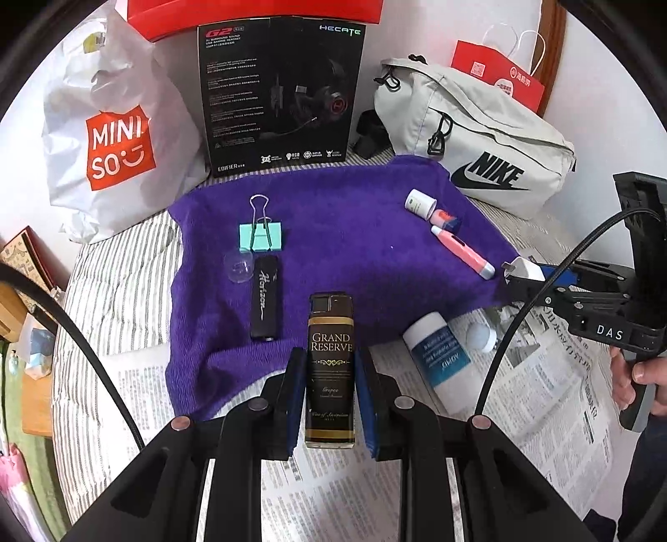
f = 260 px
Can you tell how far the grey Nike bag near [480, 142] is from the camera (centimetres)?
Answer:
27.9 centimetres
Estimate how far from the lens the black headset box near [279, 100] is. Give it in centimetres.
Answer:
26.4 centimetres
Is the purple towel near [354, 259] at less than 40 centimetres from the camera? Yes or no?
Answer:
yes
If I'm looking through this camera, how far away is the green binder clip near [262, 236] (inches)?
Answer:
9.4 inches
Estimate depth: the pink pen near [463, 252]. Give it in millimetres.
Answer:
257 millimetres
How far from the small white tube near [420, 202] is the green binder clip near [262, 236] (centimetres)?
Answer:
18.7 centimetres
